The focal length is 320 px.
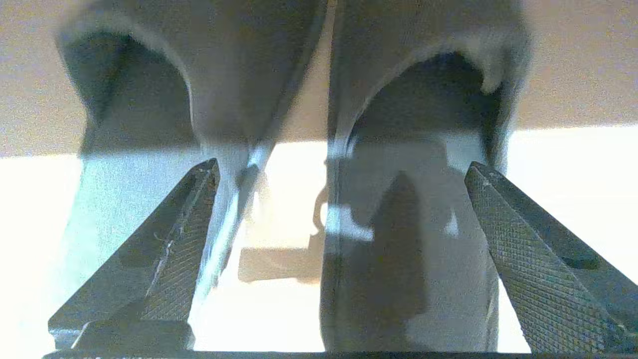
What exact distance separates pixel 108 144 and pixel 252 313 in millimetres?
132

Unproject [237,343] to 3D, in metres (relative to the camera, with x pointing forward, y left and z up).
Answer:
(0.205, 0.054, -0.104)

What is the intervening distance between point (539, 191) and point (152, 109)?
8.92 inches

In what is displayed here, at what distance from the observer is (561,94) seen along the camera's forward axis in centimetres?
18.8

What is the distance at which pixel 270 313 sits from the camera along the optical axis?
209 mm

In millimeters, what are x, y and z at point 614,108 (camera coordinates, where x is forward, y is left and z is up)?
(190, -175, 43)

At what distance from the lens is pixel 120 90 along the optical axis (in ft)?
0.568

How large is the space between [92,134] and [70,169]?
23 mm

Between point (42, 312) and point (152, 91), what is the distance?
0.157 m

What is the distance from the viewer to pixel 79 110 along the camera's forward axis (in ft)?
0.554

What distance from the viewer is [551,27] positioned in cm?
18.7

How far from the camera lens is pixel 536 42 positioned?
18.7 centimetres

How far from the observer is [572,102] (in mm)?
189

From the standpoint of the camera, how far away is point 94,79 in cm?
16.3

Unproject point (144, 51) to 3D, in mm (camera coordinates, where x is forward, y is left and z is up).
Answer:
(175, 97, 71)

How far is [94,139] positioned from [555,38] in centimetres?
26.6

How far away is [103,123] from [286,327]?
16.2 cm

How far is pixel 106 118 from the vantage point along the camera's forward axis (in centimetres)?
17.1
